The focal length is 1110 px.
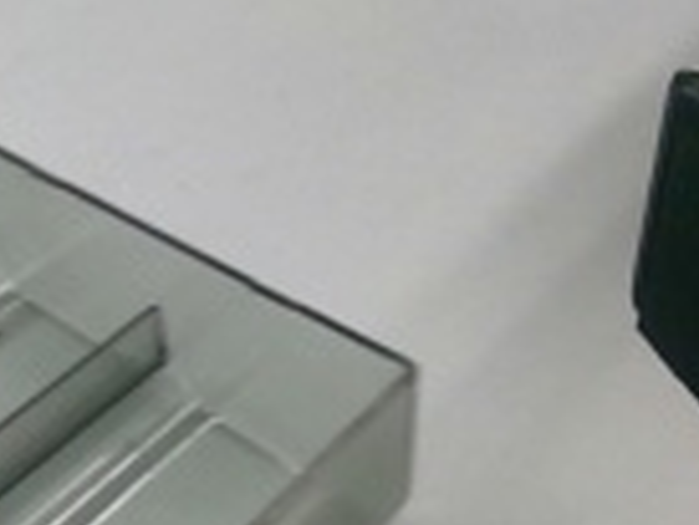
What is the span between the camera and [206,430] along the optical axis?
230 millimetres

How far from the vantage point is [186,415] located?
0.762 ft

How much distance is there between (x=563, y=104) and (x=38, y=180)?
0.528 ft

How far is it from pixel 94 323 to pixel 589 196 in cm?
12.9

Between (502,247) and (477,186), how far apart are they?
0.083ft

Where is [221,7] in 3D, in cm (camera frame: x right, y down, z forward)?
(-4.4, -8.8, 37.6)

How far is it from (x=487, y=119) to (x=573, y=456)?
0.120 metres

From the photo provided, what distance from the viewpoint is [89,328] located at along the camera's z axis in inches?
9.77

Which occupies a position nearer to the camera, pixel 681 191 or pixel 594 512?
pixel 681 191

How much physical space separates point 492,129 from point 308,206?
0.059 m

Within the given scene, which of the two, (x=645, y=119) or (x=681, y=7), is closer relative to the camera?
(x=645, y=119)

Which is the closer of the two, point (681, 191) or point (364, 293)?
point (681, 191)

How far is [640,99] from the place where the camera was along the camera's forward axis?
32.4 cm

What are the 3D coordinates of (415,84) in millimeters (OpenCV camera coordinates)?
(19, -53, 334)

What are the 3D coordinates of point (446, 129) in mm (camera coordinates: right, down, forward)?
(26, -37, 314)

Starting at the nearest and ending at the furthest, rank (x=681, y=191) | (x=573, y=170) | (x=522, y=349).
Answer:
(x=681, y=191) → (x=522, y=349) → (x=573, y=170)

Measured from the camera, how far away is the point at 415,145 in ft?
1.014

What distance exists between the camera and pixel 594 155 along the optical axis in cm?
30.4

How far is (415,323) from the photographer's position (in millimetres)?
256

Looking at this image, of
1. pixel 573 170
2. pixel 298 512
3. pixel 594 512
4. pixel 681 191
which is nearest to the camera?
pixel 681 191

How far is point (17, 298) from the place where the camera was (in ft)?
0.855

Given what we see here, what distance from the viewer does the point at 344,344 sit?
0.621 ft

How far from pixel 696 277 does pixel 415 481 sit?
0.406 feet
